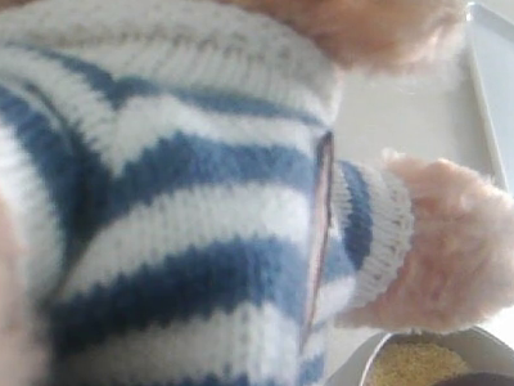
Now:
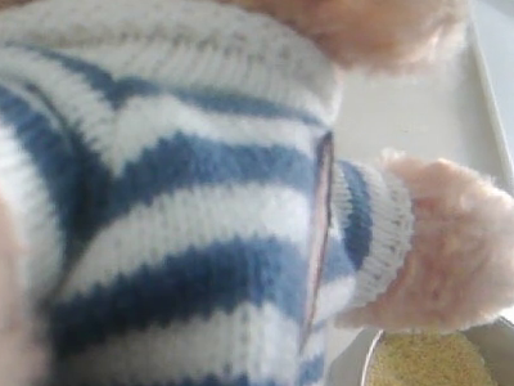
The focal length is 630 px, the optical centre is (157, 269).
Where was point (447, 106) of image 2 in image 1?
[445, 126]
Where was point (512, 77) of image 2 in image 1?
[509, 100]
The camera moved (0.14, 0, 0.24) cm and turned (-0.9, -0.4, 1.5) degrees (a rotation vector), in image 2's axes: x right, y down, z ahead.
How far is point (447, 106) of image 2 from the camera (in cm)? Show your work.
In image 1: (445, 126)
Lens distortion: small
Corrected for the turn = (445, 126) rotated by (0.9, 0.4, -1.5) degrees = (447, 107)
Disparity in y = 107 - 106 = 1 px, too small to triangulate
Depth ≈ 45.9 cm
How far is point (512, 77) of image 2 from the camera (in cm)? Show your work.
In image 1: (509, 100)
Lens distortion: too large to triangulate
Depth ≈ 52.1 cm
